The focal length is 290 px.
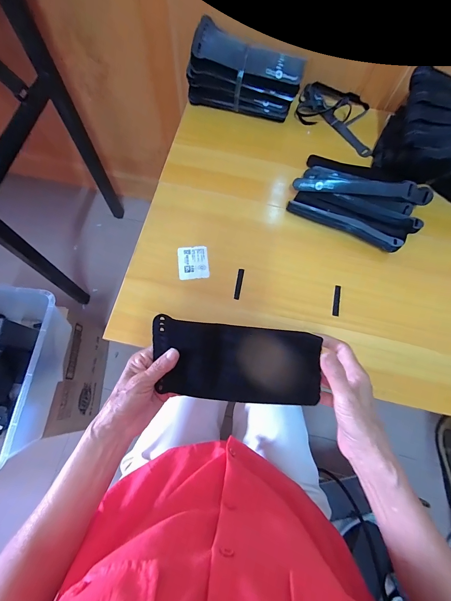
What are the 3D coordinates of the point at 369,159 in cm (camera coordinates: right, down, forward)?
(28.7, -28.1, 57.2)

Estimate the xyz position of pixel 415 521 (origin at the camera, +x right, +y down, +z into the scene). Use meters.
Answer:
(0.172, 0.200, 0.260)

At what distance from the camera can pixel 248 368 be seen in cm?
33.8

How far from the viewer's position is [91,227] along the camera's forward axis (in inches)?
42.72

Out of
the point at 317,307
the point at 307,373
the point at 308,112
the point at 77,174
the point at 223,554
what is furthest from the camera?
the point at 77,174

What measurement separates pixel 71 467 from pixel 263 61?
0.684m

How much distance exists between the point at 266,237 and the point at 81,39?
2.075ft

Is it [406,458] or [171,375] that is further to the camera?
[406,458]

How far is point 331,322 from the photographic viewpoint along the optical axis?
0.460 meters

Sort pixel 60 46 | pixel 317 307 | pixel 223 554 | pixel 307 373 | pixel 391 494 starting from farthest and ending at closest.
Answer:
pixel 60 46
pixel 317 307
pixel 307 373
pixel 391 494
pixel 223 554

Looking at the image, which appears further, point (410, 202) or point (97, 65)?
point (97, 65)

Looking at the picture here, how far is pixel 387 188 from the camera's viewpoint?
19.13 inches

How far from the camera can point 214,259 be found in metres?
0.485

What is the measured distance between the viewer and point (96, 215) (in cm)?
108.6

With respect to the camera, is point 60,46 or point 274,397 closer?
point 274,397

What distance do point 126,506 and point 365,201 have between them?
0.588 meters

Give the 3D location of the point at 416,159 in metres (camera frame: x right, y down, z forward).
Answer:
(0.324, -0.239, 0.487)

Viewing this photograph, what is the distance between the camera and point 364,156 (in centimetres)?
57.5

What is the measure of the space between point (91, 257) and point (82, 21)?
27.14 inches

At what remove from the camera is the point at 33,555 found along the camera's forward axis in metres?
0.272

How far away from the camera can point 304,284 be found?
47.7cm

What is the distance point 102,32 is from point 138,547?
2.988 ft

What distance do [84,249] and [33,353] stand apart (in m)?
0.698
